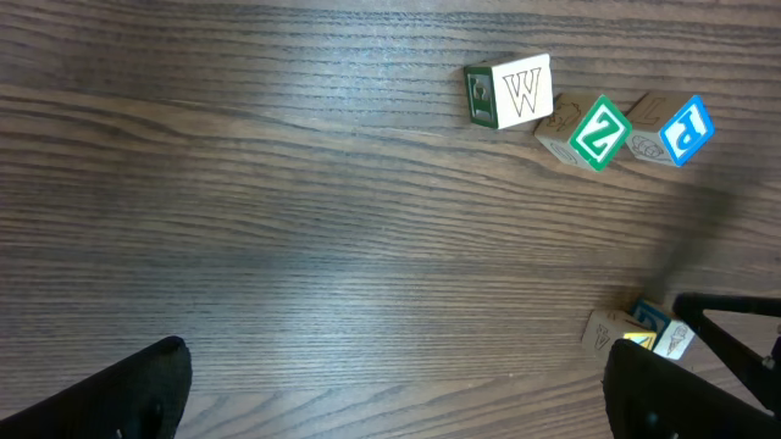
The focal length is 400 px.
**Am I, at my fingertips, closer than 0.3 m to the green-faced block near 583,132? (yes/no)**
Yes.

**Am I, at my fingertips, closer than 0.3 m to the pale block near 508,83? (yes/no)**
Yes.

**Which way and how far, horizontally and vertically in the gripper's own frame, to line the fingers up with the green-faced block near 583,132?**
0.099 m right / 0.024 m up.

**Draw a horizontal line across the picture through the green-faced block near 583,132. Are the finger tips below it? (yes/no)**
Yes.

